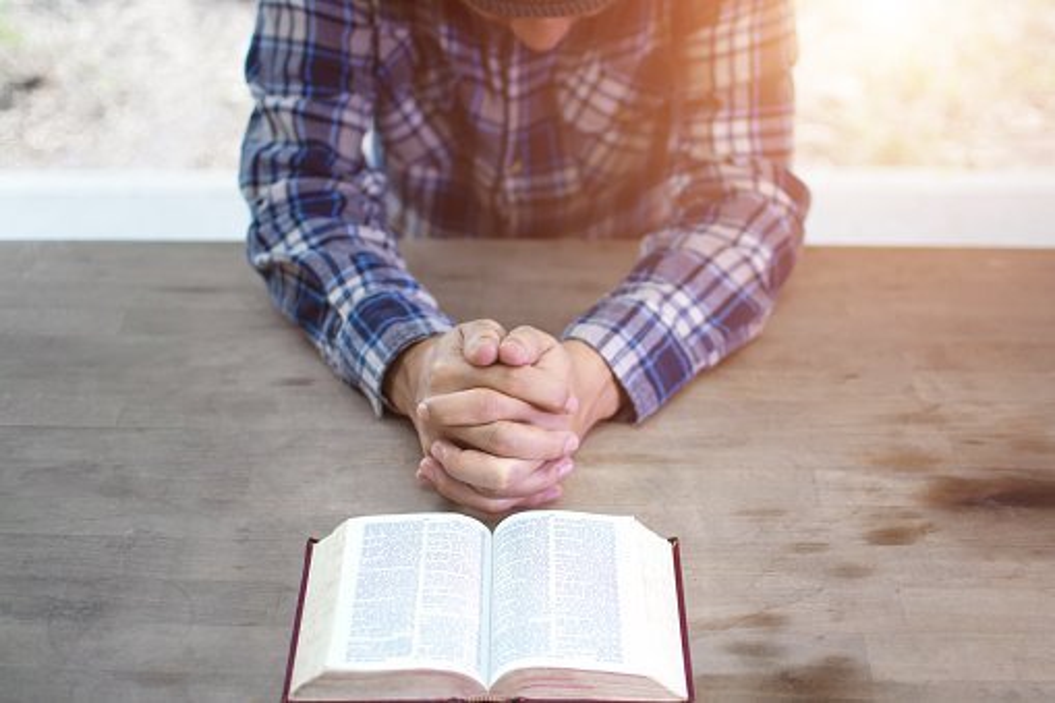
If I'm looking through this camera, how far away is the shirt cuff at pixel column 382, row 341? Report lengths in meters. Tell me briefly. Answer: 1.71 meters or so.
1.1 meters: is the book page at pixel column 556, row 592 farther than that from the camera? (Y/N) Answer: Y
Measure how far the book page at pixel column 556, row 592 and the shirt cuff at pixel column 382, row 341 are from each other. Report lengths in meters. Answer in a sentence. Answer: They're about 0.39 meters apart.
